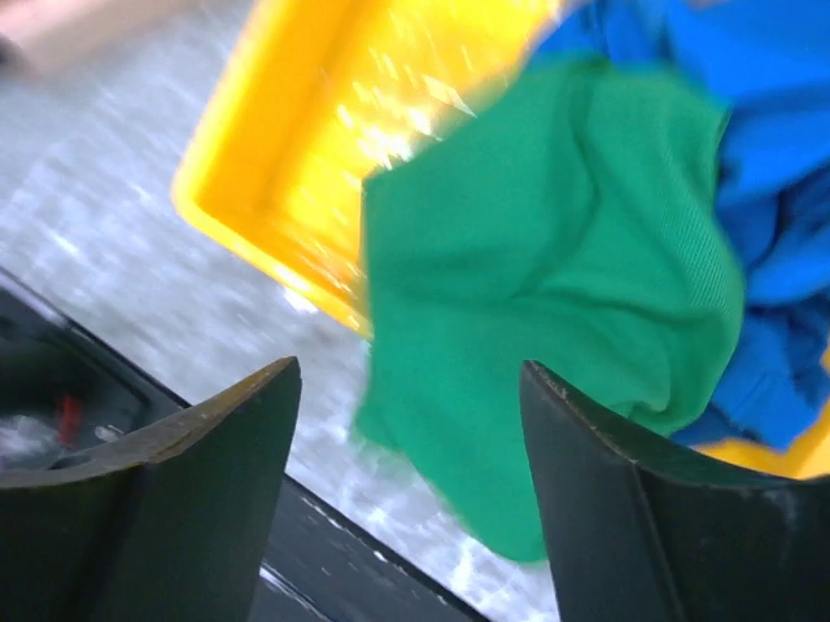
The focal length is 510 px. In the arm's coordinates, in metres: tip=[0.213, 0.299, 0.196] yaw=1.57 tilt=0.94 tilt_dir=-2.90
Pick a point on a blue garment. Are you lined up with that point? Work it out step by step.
Blue garment: at (756, 52)
Where the gripper would land if it went straight down: (476, 352)
Error right in the picture: about 0.113 m
Error up in the picture: about 0.119 m
Picture right, in the arm's axes = (cos(yaw), sin(yaw)) = (cos(1.57), sin(1.57)) = (0.001, 1.000)
Picture up, in the arm's axes = (-sin(yaw), cos(yaw)) = (-1.000, 0.001)
Move = error right * picture right + error up * picture up = 0.113 * (0.001, 1.000) + 0.119 * (-1.000, 0.001) = (-0.119, 0.113) m
Goal = tip + move = (0.213, 0.299) + (-0.119, 0.113) = (0.094, 0.412) m
Length of the move = sqrt((-0.119)^2 + 0.113^2) = 0.164 m
Lined up (within 0.02 m)? 0.164 >= 0.02, so no
